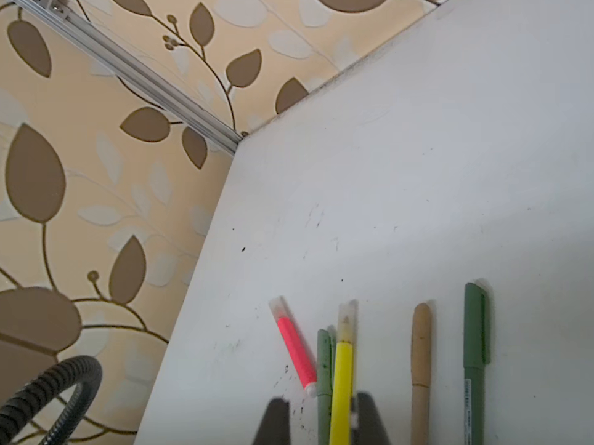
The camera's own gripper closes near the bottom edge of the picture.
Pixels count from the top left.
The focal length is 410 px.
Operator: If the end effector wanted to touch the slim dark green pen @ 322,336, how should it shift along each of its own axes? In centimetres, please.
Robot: right 0.7 cm, down 21.8 cm and forward 24.5 cm
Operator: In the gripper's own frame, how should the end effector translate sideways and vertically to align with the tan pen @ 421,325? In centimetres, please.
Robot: right 8.4 cm and down 15.2 cm
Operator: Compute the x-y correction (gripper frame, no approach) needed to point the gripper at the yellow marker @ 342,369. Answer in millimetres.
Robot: right 25 mm and down 212 mm
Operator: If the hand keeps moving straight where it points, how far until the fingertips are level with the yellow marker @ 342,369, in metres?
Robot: 0.201 m
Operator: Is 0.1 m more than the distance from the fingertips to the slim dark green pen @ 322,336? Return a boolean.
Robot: false
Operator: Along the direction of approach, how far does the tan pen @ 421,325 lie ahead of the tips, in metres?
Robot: 0.190 m
